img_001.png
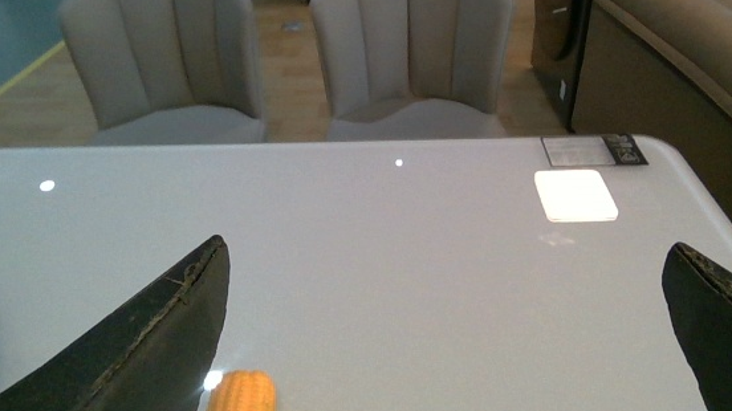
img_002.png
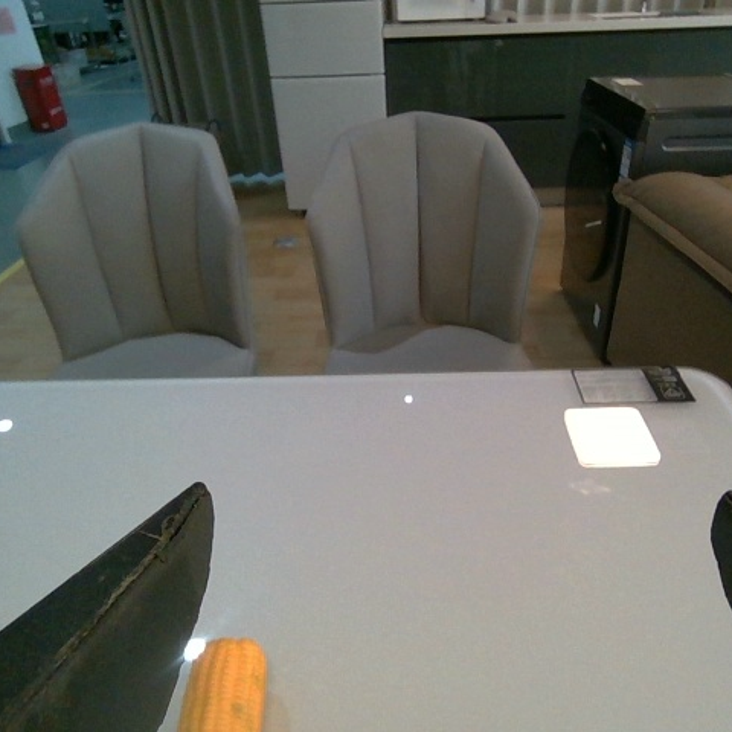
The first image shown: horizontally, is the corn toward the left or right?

left

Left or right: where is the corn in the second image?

left

